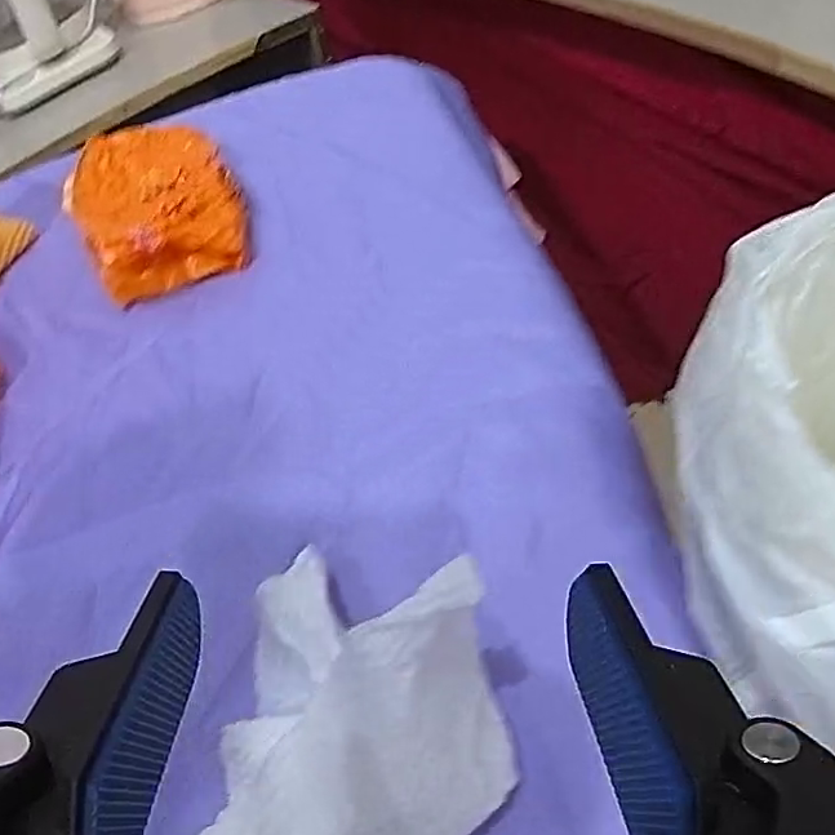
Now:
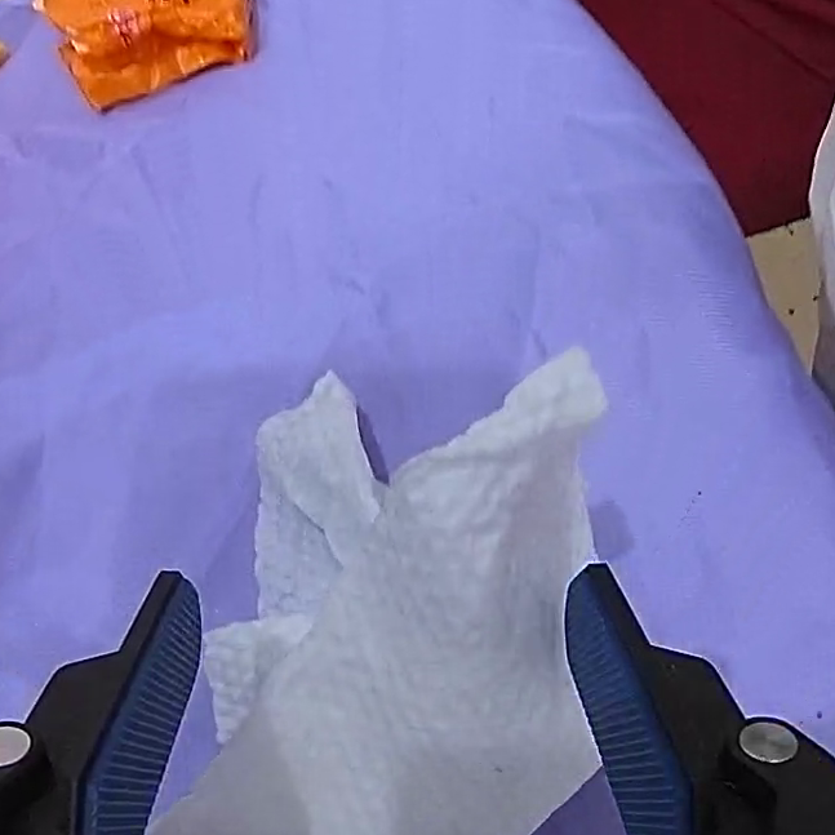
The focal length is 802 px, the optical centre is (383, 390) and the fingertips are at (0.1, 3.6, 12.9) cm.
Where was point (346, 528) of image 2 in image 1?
[320, 658]
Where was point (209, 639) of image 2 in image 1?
[222, 733]
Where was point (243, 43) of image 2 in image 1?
[241, 254]
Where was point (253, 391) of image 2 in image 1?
[252, 557]
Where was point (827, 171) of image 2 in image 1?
[684, 384]
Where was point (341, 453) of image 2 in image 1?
[317, 607]
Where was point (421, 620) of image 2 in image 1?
[360, 720]
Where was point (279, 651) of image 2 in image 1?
[272, 740]
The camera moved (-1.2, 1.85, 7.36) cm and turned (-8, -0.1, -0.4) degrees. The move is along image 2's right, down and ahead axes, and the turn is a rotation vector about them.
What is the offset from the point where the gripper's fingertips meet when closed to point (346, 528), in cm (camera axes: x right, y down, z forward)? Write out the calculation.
In image 1: (320, 658)
Lens distortion: too large to triangulate
Estimated depth: about 16.1 cm
Right of the camera = (x - centre x) * depth / focal length = (346 - 383) * 16.1 / 802 = -0.7 cm
Down from the camera = (y - centre y) * depth / focal length = (528 - 390) * 16.1 / 802 = 2.8 cm
Offset = (right, down, depth) - fingertips = (-0.7, 2.8, 16.1) - (0.1, 3.6, 12.9) = (-0.8, -0.8, 3.2) cm
Between the fingers? no
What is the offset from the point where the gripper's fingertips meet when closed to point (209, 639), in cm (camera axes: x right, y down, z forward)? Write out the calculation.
In image 1: (222, 733)
Lens distortion: too large to triangulate
Estimated depth: about 15.6 cm
Right of the camera: about -3.6 cm
Down from the camera: about 5.1 cm
Offset = (right, down, depth) - fingertips = (-3.6, 5.1, 15.6) - (0.1, 3.6, 12.9) = (-3.7, 1.5, 2.7) cm
Between the fingers? no
